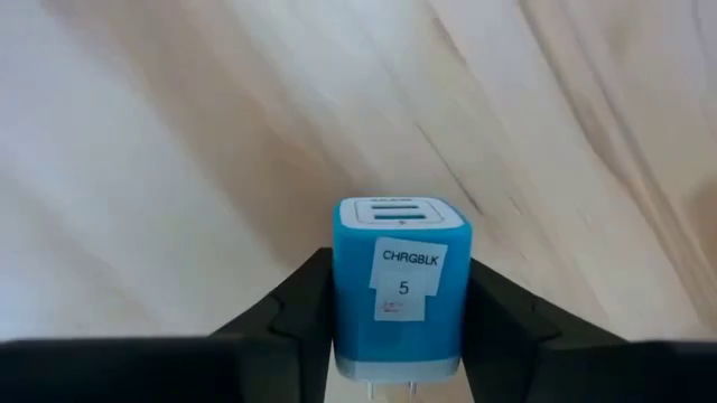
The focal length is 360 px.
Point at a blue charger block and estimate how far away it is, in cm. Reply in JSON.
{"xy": [401, 235], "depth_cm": 7.7}
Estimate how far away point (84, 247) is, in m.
0.120
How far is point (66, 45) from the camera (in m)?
0.108
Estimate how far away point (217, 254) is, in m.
0.125
